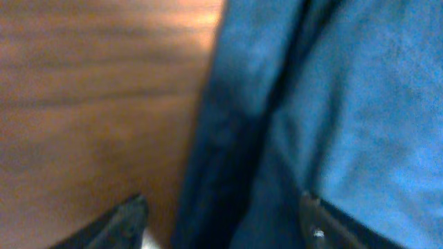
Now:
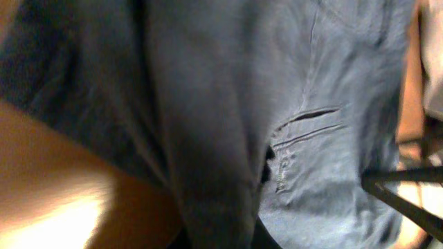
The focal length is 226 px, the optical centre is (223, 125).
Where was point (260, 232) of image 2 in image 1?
on the gripper
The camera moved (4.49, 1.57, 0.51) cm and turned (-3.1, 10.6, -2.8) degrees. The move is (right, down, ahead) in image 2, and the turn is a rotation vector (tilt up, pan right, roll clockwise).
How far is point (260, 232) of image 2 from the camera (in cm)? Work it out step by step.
Same point in image 1: it moves with the camera, so can't triangulate
Estimated depth ≈ 6.4 cm
